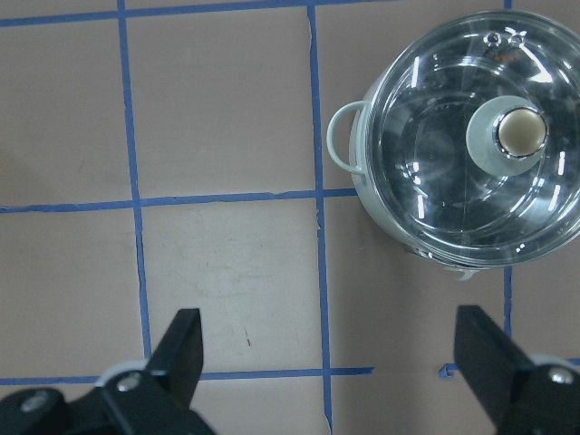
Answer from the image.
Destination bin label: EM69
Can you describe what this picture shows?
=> A pot with a clear lid sits on a pale surface marked with a grid of lines, with dark gripper fingers at the bottom corners.
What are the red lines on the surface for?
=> The lines on the surface are blue, not red, and the photo doesn't show what they're for.
What's the distance between the pot at pixel [358, 154] and the surface at [235, 179]?
=> I get 178mm.
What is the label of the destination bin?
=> EM69
depth check: the surface at [242, 233] beyond the surface at [456, 193]?
=> yep
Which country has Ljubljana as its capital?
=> Slovenia
distance from camera to the pot at pixel [358, 154]?
=> Somewhere near 437mm.
